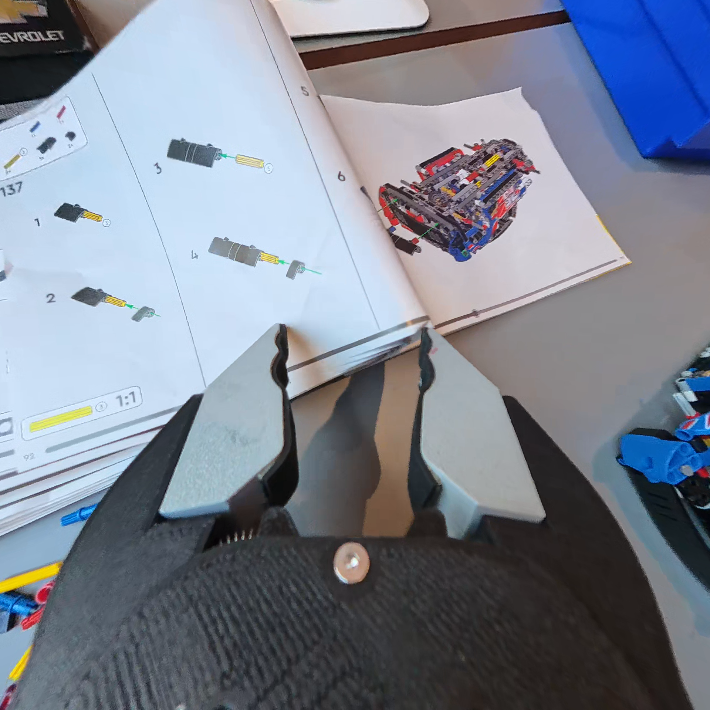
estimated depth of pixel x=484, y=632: 4 cm
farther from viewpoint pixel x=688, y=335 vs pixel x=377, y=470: pixel x=688, y=335
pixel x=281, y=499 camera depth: 7 cm
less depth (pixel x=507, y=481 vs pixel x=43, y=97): pixel x=507, y=481
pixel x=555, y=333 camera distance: 22 cm
